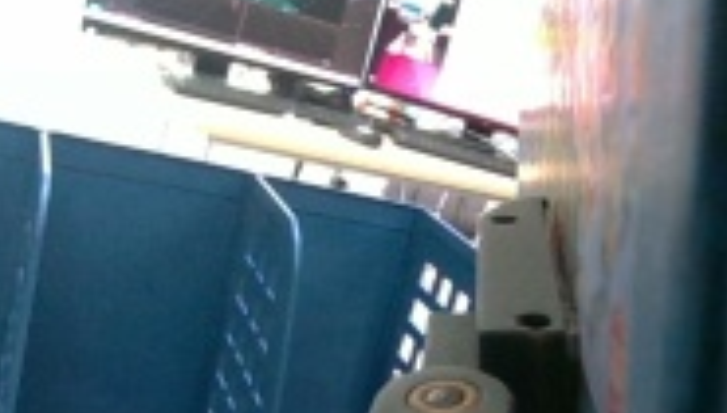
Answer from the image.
Query: Which is nearer to us in this shot, the surface at 449,45 or the surface at 147,352?
Result: the surface at 147,352
Query: please estimate depth for the surface at 453,285
Result: It's 0.39 meters away.
Query: What's the 3D distance the surface at 229,64 to the surface at 9,175?
Result: ~1.54 meters
Query: distance from the surface at 497,127 to the surface at 453,285?
Result: I'd say 1.80 meters.
